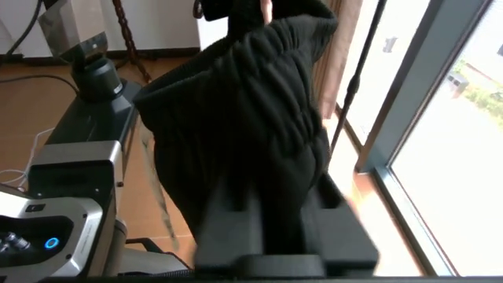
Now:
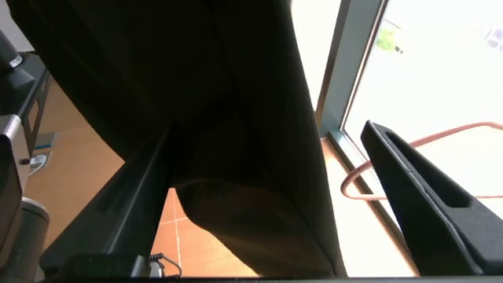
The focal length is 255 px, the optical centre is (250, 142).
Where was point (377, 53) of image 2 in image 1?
[441, 98]
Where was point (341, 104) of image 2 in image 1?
[392, 142]
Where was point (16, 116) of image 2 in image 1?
[118, 142]
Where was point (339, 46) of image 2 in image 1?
[401, 87]
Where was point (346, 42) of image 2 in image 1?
[409, 83]
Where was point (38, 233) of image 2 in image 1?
[120, 247]
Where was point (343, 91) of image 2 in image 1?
[397, 130]
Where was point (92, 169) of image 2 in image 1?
[142, 169]
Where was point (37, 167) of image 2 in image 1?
hidden
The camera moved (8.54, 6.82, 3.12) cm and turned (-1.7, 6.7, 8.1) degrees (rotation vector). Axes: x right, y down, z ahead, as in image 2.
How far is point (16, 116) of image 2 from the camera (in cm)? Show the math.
In image 1: (118, 142)
Lens distortion: too large to triangulate
Depth by eye ≈ 41.6 cm
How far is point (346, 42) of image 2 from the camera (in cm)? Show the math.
In image 1: (409, 83)
Lens distortion: small
Without the rotation = (409, 83) rotated by (1.7, -6.7, -8.1) degrees = (362, 60)
Disparity in y = 60 − 42 = 18 px
Pixels from centre = 60 − 142 = -82 px
Depth = (focal length × move down − pixels from centre × move ahead) ÷ disparity = (255 × 6.82 − (-82) × 3.12) ÷ 18 = (1739.1 − (-255.84)) ÷ 18 = 1994.94 ÷ 18 = 110.8 cm
